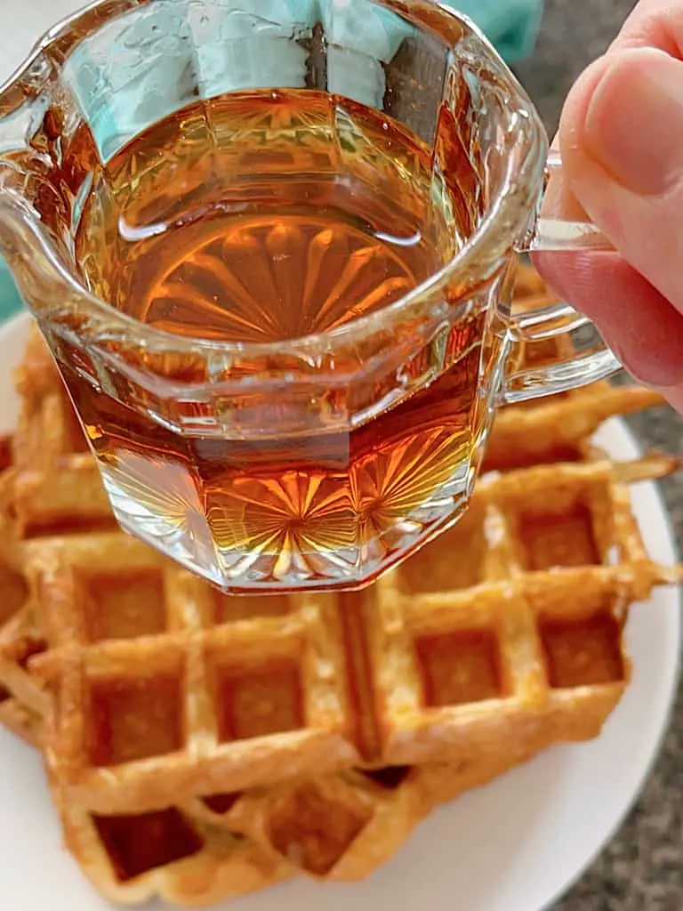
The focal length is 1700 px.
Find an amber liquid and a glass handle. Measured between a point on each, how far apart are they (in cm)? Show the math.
Amber liquid: pixel (281, 277), depth ≈ 24.8 cm
Glass handle: pixel (555, 325), depth ≈ 25.0 cm
Offset across the image ≈ 4.1 cm
Depth offset = 25.0 - 24.8 = 0.2 cm
Total distance = √(offset across the image² + depth offset²) = √(4.1² + 0.2²) = 4.1 cm
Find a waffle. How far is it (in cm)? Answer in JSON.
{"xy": [338, 651], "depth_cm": 31.4}
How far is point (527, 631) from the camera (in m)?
0.314
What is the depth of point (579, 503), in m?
0.334
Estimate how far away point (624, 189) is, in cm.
22.1
